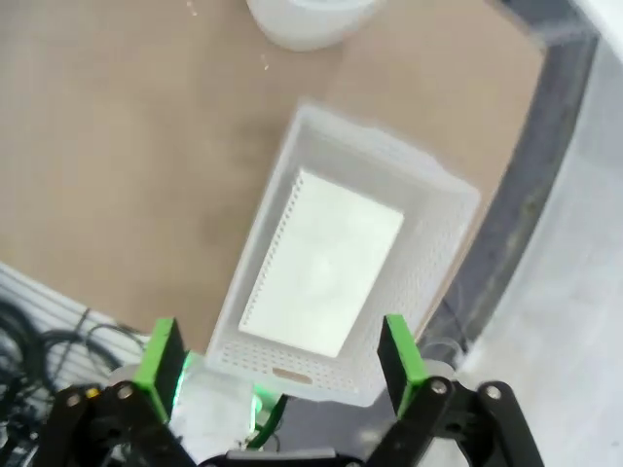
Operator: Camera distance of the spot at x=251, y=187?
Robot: roughly 39.1 cm
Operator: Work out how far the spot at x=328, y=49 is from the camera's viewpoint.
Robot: roughly 35.8 cm
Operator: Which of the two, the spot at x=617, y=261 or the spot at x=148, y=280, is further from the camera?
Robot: the spot at x=617, y=261
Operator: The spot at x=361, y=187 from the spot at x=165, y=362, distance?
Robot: roughly 33.5 cm
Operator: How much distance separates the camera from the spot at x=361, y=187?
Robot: roughly 40.9 cm
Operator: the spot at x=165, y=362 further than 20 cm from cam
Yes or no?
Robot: no
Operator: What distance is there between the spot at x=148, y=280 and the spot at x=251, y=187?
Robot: roughly 17.2 cm
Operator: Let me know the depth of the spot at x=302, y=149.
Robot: roughly 38.6 cm
